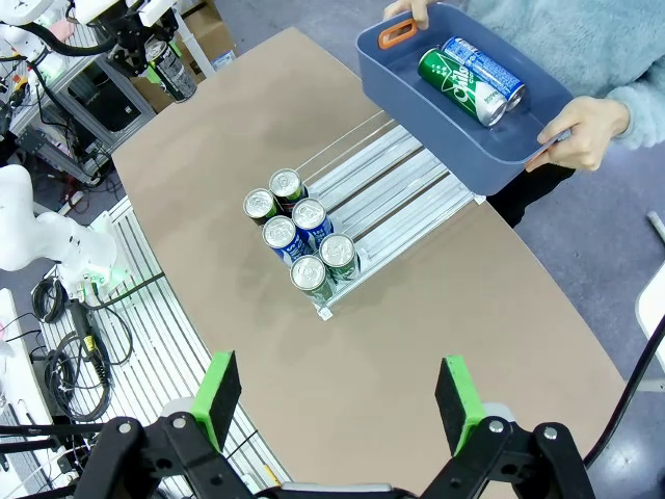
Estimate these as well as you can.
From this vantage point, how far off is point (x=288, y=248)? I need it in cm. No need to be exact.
57 cm
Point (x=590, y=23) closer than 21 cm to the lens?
No
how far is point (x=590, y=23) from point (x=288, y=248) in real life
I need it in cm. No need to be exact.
60 cm
